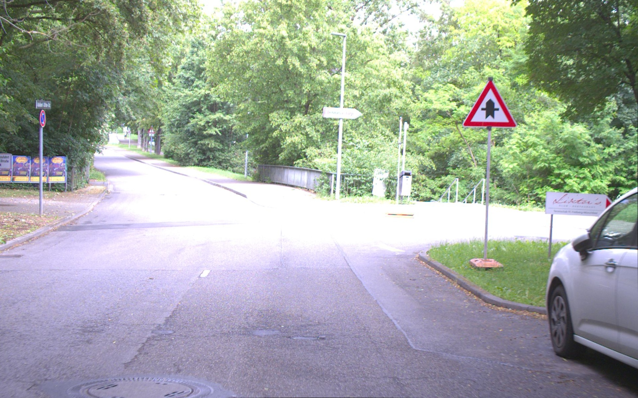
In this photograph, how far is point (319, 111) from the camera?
57055mm

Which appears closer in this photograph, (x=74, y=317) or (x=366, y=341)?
(x=366, y=341)

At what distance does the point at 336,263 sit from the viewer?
1872cm

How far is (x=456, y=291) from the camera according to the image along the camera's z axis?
587 inches

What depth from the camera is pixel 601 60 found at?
20785mm

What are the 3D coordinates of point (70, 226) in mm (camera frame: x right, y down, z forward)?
(-5713, 720, 26369)

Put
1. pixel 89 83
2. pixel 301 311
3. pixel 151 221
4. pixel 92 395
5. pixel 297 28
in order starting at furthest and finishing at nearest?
pixel 297 28 > pixel 89 83 > pixel 151 221 > pixel 301 311 > pixel 92 395

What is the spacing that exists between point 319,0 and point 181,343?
49444 mm

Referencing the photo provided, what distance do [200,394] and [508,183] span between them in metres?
44.5

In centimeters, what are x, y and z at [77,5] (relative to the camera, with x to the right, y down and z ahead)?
(-632, -499, 3007)

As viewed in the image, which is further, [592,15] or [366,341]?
[592,15]

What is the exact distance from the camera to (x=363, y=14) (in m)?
64.5

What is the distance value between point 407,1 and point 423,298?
201ft

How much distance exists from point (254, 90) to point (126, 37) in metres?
29.0

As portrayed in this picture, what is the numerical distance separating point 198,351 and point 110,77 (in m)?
35.1

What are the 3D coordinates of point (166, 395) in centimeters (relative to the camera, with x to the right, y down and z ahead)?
(-98, 131, 745)

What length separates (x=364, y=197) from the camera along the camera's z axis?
40931 millimetres

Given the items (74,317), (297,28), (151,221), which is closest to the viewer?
(74,317)

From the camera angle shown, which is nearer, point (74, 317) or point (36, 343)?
point (36, 343)

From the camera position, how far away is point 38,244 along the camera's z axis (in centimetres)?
2119

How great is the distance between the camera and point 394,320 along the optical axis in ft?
38.3

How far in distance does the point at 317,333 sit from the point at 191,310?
2.11m

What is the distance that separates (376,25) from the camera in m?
59.4
